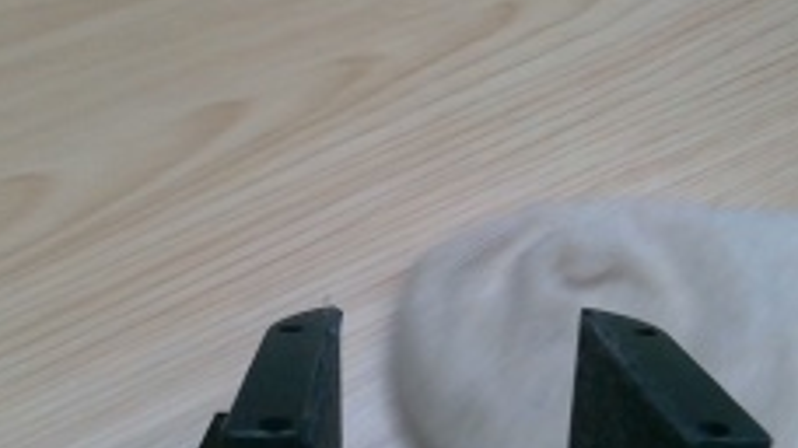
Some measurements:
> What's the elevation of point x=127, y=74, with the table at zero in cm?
0.0 centimetres.
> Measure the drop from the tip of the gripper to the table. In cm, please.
3.1 centimetres.
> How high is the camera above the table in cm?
13.1 centimetres.
